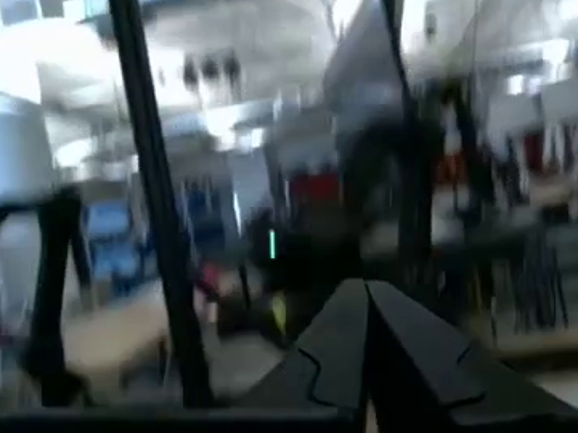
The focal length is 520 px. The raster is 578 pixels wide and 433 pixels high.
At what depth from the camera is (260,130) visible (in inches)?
168.70

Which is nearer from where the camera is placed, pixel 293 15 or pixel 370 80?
pixel 370 80

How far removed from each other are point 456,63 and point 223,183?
2.03 meters

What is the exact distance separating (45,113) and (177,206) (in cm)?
390.1

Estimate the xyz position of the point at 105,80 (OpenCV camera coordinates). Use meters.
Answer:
(-1.426, -1.058, 4.133)

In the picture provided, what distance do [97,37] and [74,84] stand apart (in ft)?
1.81

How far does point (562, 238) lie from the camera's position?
2637 mm

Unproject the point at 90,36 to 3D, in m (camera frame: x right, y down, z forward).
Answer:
(-1.378, -1.261, 3.699)

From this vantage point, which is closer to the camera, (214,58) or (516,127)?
(516,127)

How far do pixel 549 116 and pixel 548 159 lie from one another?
22.2 centimetres

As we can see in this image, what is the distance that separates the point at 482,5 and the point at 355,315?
3.95 meters

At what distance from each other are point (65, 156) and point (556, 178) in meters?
3.57

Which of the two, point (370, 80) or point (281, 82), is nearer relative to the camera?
point (370, 80)

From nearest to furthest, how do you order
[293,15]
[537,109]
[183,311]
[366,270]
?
[366,270] < [183,311] < [537,109] < [293,15]

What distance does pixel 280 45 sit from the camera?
4167 mm

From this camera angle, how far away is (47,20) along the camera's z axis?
136.90 inches

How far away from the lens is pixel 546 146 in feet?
8.58

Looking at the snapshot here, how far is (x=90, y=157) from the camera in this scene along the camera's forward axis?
4273mm

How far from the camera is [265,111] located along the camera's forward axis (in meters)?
4.28

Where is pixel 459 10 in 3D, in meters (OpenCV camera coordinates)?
(1.186, -1.427, 3.523)

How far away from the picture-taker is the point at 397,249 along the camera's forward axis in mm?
574

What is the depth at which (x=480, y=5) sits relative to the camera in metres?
3.50

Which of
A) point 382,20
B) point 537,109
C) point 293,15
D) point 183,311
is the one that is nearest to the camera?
point 183,311
